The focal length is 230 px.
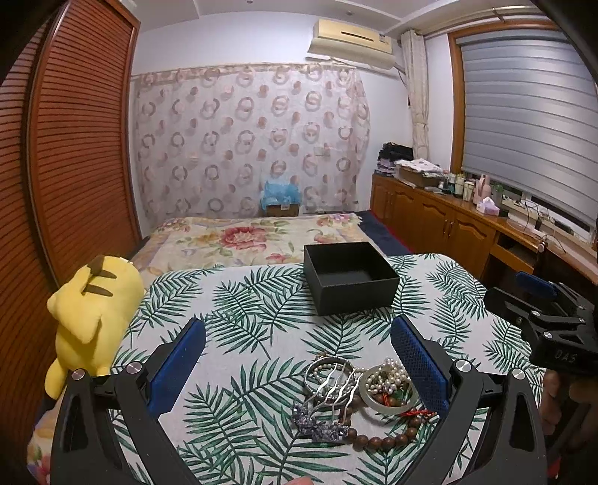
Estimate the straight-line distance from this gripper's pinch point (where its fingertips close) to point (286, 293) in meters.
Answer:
0.254

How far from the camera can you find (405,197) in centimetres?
181.6

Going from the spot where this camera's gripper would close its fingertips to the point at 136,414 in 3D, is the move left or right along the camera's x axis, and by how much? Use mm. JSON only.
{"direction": "left", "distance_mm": 45}

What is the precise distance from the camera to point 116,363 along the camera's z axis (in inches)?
8.50

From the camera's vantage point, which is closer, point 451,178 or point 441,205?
point 441,205

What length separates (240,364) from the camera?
0.253m

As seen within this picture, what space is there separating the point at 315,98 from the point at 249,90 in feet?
2.036

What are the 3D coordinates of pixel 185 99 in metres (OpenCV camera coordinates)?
(-1.033, -1.419, 1.555)

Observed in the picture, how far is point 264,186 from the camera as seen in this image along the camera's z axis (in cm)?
213.7

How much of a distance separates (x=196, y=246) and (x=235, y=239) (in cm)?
22.6

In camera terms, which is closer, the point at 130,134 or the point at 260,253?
the point at 260,253

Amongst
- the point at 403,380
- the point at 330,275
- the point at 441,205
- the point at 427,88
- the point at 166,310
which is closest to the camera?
the point at 403,380

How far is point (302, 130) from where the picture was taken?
1.955m

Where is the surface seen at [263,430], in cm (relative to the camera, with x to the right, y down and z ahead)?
(-3.5, 17.7, 17.9)

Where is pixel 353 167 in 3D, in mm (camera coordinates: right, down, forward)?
(554, -883, 2173)

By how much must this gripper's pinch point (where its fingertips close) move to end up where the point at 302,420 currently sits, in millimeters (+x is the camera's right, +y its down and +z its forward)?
(5, 136, 61)

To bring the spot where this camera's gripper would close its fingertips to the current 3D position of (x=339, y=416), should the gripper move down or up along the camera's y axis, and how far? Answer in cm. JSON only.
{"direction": "down", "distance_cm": 13.5}

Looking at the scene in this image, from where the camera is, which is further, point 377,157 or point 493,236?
point 377,157

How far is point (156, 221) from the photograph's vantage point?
200.5 cm

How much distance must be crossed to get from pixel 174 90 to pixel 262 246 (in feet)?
5.835

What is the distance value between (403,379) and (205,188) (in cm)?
218.5

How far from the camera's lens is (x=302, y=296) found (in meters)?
0.377

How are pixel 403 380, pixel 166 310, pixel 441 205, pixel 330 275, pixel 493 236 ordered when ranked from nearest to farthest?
1. pixel 403 380
2. pixel 166 310
3. pixel 330 275
4. pixel 493 236
5. pixel 441 205

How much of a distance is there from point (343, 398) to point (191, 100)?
231.2 cm

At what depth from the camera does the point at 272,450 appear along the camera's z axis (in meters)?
0.159

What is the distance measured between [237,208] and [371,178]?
143.4 cm

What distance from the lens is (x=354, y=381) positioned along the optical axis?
0.227 m
